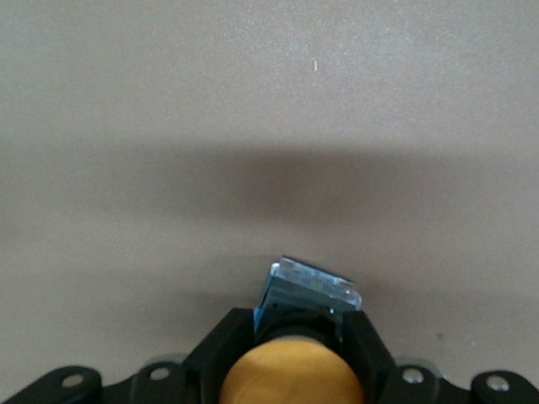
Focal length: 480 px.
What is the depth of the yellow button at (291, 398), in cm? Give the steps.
Physical size ≈ 3.7 cm
Edges: (221, 398), (362, 398)
Size in the image = 362 - 221 = 141 px
Depth = focal length × physical size / size in the image = 480 × 3.7 / 141 = 12.6 cm
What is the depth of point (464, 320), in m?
0.204
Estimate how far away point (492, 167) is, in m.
0.197
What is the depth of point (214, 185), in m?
0.198
